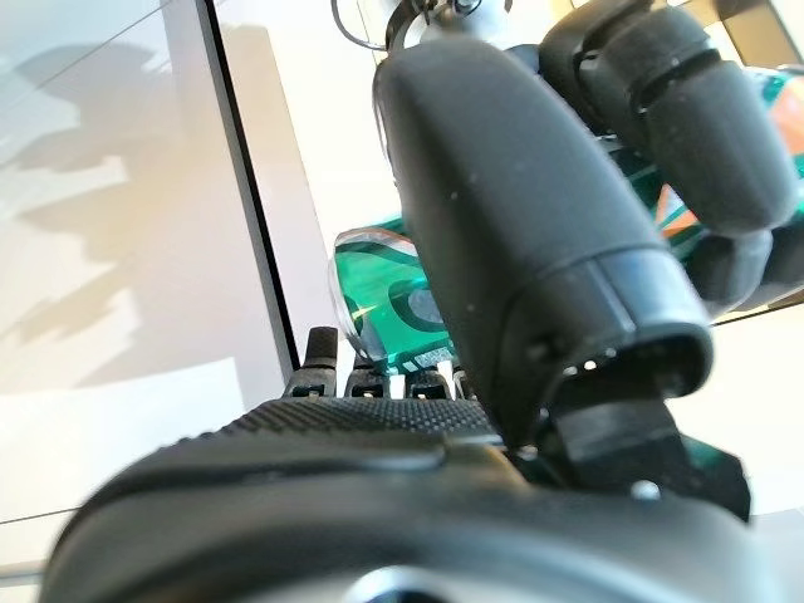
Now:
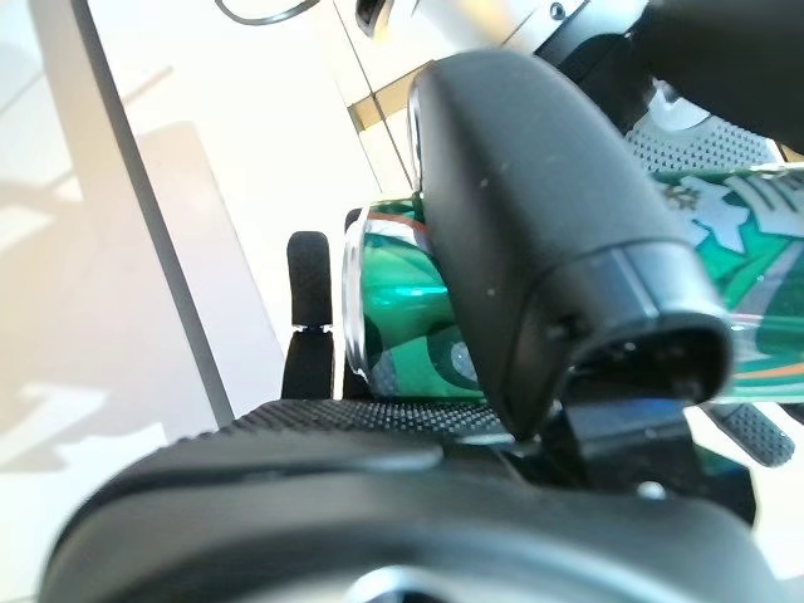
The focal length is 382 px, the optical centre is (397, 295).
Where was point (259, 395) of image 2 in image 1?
hidden
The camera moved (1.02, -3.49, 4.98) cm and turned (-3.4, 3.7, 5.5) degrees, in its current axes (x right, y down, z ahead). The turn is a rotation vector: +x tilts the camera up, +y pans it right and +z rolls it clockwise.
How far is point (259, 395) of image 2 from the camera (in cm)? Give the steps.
Match in image 1: hidden, so can't triangulate
Depth by eye ≈ 19.9 cm
